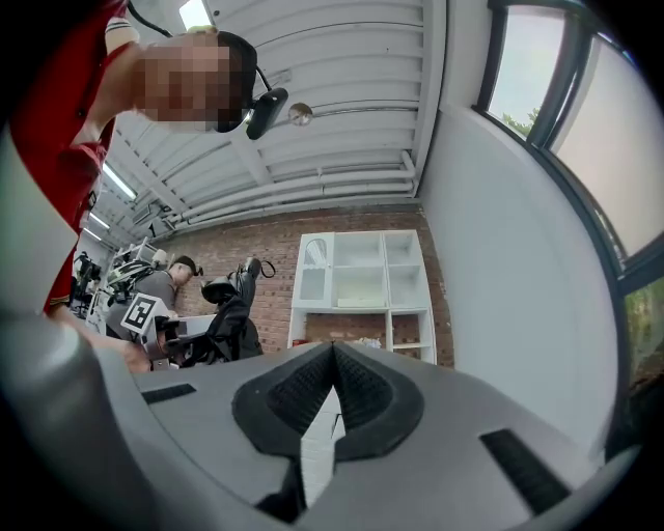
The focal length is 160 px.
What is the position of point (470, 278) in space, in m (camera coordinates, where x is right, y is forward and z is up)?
(0.996, 0.930, -0.103)

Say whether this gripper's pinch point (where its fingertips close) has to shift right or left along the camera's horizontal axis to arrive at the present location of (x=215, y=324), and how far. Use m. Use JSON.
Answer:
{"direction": "left", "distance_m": 0.152}

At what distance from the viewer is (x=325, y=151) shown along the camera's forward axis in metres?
1.610

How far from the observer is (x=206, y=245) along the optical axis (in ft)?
6.996

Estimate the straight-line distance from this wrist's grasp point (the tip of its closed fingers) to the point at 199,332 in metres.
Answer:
0.197

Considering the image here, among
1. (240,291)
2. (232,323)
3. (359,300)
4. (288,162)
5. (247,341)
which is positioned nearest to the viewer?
(232,323)

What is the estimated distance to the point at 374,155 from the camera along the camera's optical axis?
1611 millimetres

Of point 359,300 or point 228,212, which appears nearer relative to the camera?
point 359,300

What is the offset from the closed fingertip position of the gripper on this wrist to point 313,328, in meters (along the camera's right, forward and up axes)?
(-0.174, 1.260, -0.530)

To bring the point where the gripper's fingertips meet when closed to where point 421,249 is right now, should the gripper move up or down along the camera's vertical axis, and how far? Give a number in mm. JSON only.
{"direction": "up", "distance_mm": 210}

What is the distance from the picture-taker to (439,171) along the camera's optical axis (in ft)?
3.997

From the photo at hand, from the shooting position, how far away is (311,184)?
1.569 meters

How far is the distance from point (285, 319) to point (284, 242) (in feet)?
2.993

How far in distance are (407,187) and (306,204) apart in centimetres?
120.1

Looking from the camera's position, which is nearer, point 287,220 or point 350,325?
point 350,325

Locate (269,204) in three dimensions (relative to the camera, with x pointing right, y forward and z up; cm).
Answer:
(-85.7, 193.0, 79.3)

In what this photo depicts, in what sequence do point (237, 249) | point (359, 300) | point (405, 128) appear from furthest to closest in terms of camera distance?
1. point (237, 249)
2. point (405, 128)
3. point (359, 300)

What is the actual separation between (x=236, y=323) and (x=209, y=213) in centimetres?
272.2

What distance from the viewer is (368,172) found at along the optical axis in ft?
4.768

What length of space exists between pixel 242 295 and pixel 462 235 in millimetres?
1419

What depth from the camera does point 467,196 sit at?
890 mm

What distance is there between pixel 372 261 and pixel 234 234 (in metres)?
1.976

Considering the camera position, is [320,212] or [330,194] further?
[320,212]

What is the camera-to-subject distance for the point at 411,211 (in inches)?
68.58

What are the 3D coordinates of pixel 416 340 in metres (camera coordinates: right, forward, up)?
(0.701, 1.164, -0.647)

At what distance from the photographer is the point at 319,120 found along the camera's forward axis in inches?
50.54

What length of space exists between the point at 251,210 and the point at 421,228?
2.185 m
